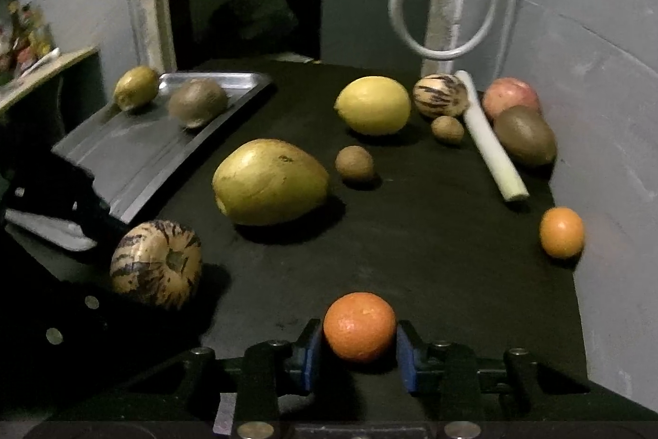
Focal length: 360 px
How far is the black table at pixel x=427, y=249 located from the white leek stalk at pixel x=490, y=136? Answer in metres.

0.137 metres.

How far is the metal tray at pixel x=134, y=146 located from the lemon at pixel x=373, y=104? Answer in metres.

0.237 metres.

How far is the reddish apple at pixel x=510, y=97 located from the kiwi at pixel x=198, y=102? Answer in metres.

0.299 metres.

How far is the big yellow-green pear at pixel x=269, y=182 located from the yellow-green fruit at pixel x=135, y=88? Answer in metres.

0.288 metres.

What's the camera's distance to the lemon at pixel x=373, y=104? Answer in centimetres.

27.2 centimetres.

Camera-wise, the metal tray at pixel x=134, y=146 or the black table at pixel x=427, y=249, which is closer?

The black table.

